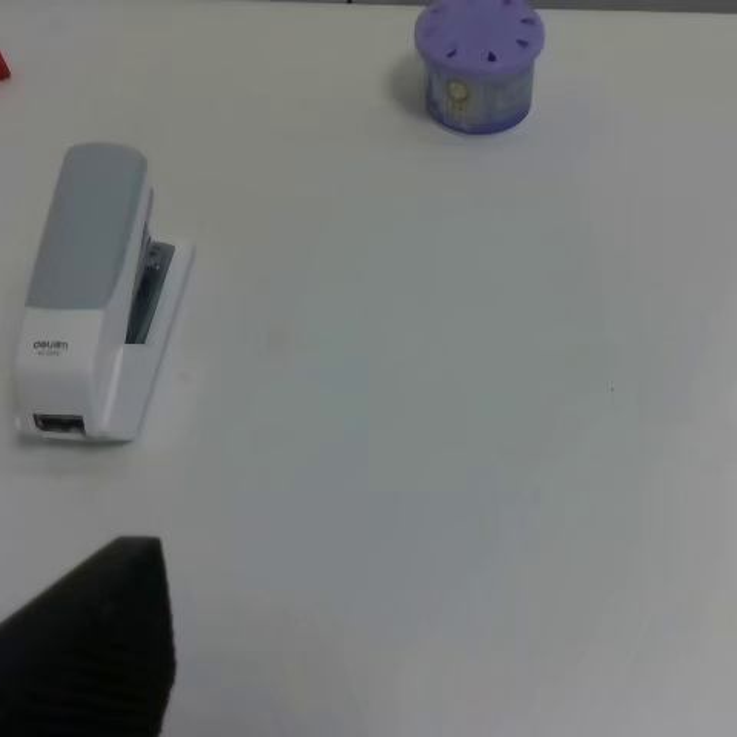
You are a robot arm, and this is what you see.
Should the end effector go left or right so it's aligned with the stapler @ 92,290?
left

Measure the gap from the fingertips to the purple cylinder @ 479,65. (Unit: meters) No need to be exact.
0.44 m

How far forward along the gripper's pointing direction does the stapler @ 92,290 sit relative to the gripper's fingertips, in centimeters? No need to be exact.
29 cm

